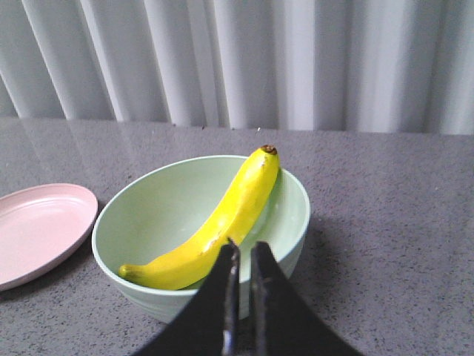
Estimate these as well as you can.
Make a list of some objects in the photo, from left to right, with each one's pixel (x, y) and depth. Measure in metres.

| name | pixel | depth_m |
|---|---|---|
| pink plate | [41, 226] | 0.494 |
| light green bowl | [160, 210] | 0.408 |
| yellow banana | [248, 193] | 0.362 |

